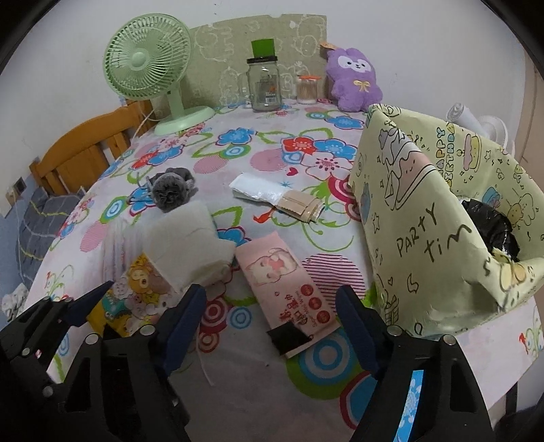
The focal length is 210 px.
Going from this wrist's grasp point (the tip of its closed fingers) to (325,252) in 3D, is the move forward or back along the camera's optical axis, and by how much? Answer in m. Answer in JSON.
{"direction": "forward", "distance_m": 0.034}

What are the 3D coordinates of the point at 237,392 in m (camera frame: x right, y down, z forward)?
(-0.020, 0.097, 0.099)

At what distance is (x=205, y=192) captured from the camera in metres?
0.233

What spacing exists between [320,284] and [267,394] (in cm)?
8.5

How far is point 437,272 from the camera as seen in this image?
5.9cm

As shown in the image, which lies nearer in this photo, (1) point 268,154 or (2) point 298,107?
(1) point 268,154

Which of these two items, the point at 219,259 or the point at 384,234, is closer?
the point at 384,234

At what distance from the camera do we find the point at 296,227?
0.184 metres

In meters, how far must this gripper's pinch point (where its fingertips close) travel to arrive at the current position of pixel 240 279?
0.034

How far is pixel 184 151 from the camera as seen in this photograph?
329 mm

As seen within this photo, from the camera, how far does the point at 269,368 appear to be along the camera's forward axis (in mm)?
109

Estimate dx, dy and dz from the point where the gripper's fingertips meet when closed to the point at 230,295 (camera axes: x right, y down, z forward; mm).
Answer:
(-30, 9, 17)

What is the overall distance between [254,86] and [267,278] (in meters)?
0.440

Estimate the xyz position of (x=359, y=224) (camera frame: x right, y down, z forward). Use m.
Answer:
(0.081, -0.008, 0.180)

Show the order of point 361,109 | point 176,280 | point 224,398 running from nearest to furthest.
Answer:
point 224,398 < point 176,280 < point 361,109

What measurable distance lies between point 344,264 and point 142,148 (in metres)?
0.473

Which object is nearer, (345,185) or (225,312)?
(225,312)

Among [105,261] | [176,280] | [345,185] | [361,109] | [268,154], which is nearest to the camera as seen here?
[176,280]

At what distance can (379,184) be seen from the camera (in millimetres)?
119

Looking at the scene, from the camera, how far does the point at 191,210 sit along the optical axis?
0.571 ft

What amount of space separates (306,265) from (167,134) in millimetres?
468

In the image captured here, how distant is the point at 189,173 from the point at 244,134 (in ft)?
0.515

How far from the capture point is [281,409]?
0.296 feet

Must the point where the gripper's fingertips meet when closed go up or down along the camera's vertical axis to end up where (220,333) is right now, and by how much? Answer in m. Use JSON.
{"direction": "down", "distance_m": 0.031}

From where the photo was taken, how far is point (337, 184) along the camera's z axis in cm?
22.0

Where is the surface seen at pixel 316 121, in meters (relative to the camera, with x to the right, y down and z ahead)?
(0.091, -0.218, 0.364)
